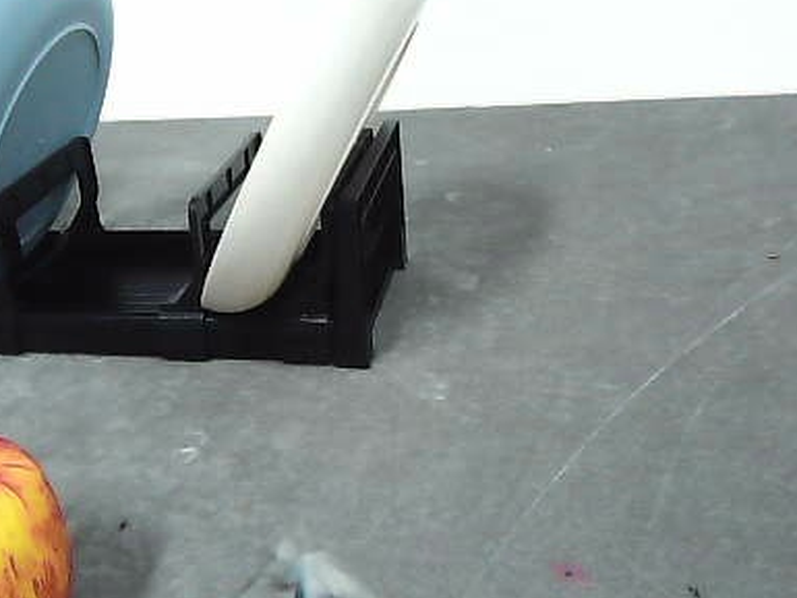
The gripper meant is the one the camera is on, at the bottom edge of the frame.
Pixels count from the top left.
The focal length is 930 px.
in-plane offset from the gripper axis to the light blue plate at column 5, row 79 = 5 inches to the left / 2 inches up
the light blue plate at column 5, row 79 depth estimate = 16 inches
